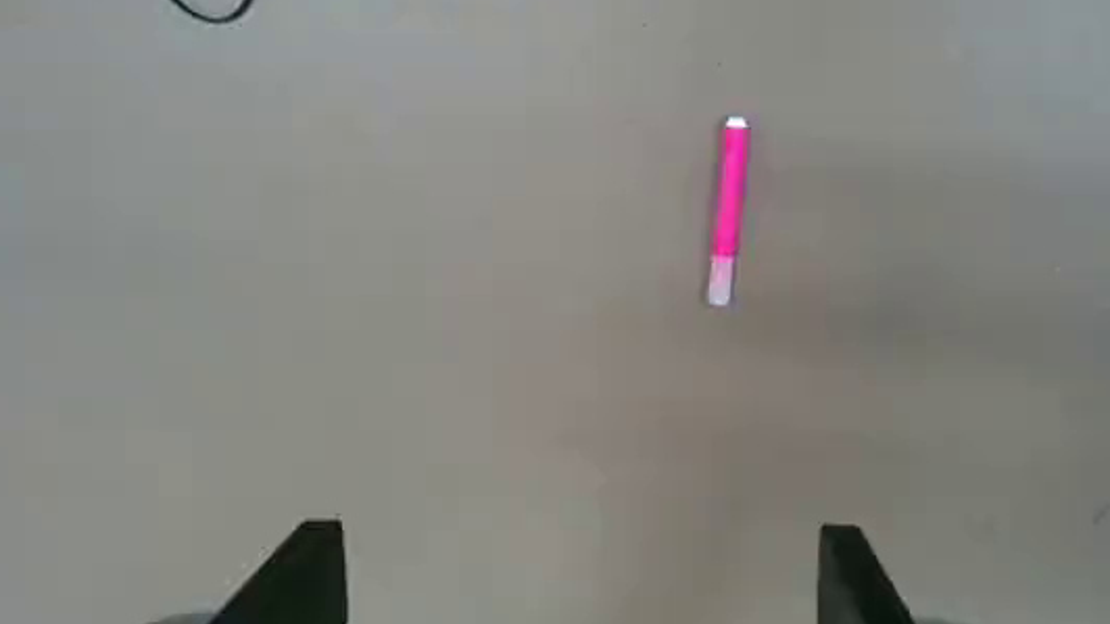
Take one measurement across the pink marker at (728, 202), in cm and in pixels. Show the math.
True span ≈ 13.4 cm
Opposite edges: (720, 306), (736, 117)
Span in pixels = sqrt((736 - 720)^2 + (306 - 117)^2) = 190 px
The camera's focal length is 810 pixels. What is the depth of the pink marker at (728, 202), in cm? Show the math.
Distance from the camera = focal length * true span / span in pixels = 810 * 13.4 / 190 = 57.1 cm
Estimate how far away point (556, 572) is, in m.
0.66
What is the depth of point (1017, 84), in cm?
54.9
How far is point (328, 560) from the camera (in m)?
0.14
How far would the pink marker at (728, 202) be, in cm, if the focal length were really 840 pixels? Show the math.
Distance from the camera = focal length * true span / span in pixels = 840 * 13.4 / 190 = 59.2 cm
